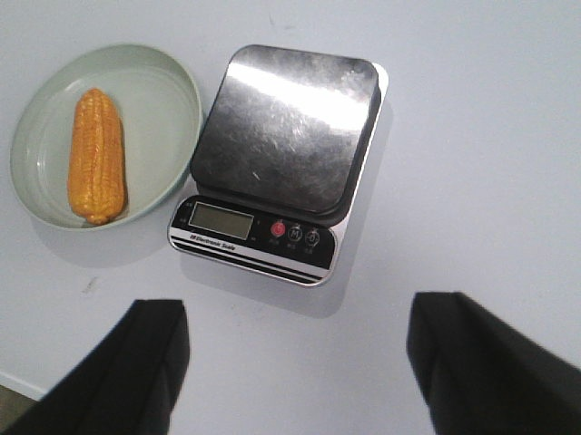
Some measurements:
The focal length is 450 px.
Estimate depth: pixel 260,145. 37.2 cm
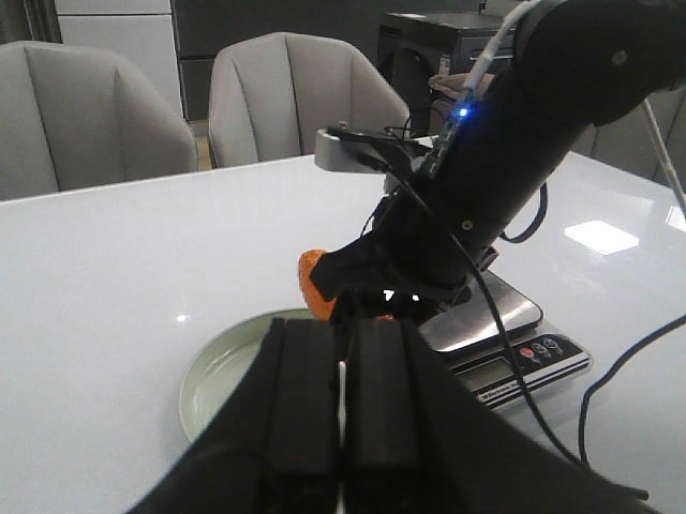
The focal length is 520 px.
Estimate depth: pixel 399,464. 7.7 cm
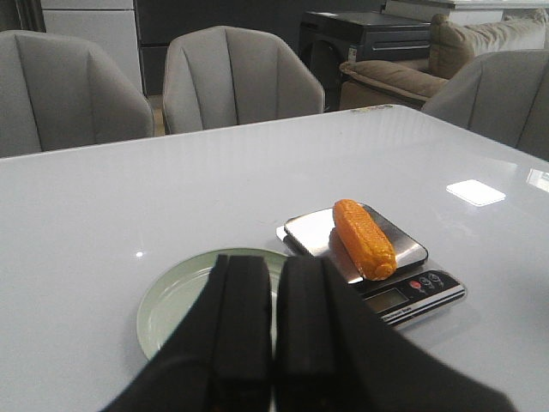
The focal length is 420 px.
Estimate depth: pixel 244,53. 124.8 cm
